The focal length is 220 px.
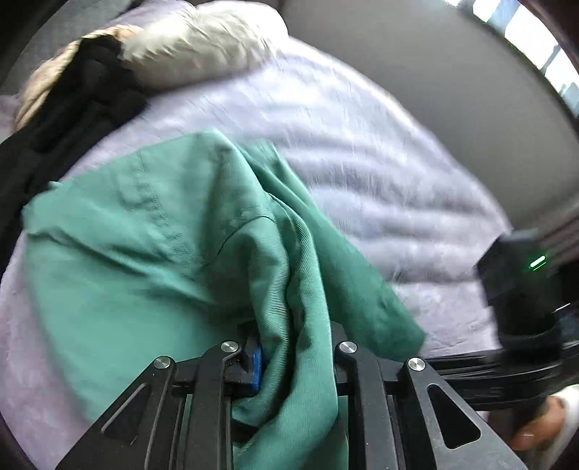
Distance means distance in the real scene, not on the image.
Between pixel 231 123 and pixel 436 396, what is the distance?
32.6 cm

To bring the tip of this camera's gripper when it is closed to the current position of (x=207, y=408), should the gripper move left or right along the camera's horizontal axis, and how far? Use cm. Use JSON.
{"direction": "left", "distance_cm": 2.4}

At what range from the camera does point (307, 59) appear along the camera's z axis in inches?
14.78

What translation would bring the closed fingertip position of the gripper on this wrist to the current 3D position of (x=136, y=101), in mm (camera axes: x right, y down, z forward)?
(-260, -281, 124)

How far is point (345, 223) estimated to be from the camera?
8.80 inches

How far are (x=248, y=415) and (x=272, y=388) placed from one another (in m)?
0.016

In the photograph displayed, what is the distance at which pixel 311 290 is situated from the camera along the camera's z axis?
0.091 m

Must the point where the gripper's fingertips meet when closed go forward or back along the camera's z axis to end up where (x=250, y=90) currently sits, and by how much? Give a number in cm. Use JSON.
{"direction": "forward", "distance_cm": 16.8}

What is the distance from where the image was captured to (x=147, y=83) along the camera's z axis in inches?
10.23

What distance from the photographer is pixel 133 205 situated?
146mm

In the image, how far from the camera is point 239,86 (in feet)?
0.987

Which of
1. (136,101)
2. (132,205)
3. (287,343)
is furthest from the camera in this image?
(136,101)

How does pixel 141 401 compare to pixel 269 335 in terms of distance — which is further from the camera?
pixel 269 335

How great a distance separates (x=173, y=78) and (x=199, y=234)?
1.136ft

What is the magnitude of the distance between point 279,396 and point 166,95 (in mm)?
436

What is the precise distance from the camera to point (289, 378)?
0.079m

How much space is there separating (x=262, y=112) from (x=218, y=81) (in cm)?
14.3

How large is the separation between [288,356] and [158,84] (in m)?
0.450

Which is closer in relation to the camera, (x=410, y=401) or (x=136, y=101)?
(x=410, y=401)

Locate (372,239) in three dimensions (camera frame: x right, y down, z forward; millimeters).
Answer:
(87, -6, 223)

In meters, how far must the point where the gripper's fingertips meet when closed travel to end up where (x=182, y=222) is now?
0.094

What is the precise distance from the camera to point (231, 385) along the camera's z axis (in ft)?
0.223

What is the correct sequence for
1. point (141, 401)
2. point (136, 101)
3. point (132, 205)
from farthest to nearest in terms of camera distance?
point (136, 101) → point (132, 205) → point (141, 401)

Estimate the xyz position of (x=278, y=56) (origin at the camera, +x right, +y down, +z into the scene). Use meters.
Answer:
(-0.024, -0.427, 0.369)

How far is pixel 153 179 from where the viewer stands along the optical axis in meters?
0.148

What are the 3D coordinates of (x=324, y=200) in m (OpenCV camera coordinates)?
(0.037, -0.048, 0.229)
